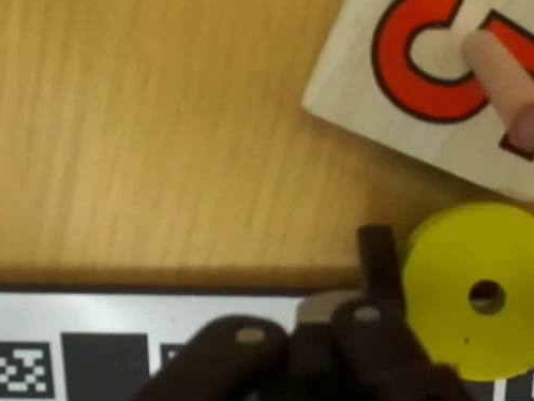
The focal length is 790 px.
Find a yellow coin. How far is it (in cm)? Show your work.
Pixel: (488, 273)
Edges: (470, 204), (504, 376)
Size in the image = √((504 - 470)² + (376 - 204)²) = 175 px
Physical size ≈ 3.7 cm
Depth = focal length × physical size / size in the image = 790 × 3.7 / 175 = 16.7 cm
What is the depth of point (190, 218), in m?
0.177
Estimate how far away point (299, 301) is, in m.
0.177
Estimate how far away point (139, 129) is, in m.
0.169
